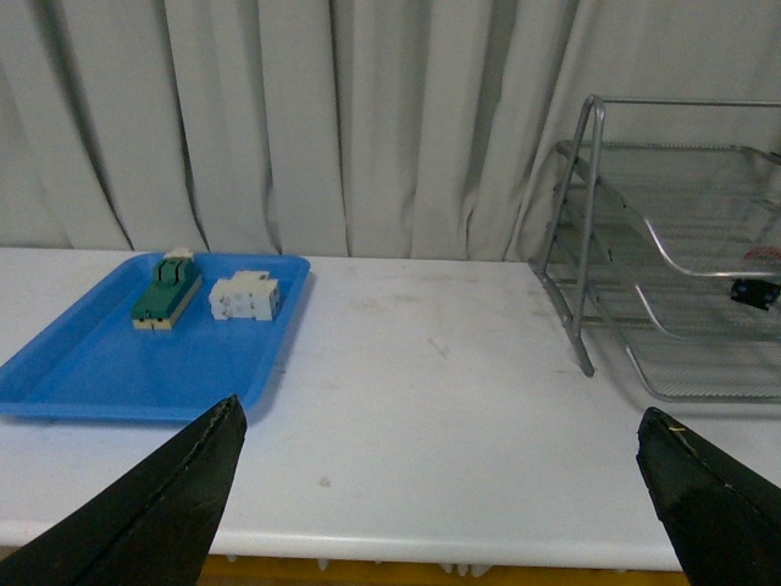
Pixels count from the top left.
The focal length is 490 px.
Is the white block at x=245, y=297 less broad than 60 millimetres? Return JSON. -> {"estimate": false}
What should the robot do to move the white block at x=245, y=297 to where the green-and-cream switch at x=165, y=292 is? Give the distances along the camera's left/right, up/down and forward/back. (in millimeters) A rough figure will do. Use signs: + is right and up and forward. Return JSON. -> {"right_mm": -104, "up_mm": 6, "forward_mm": 9}
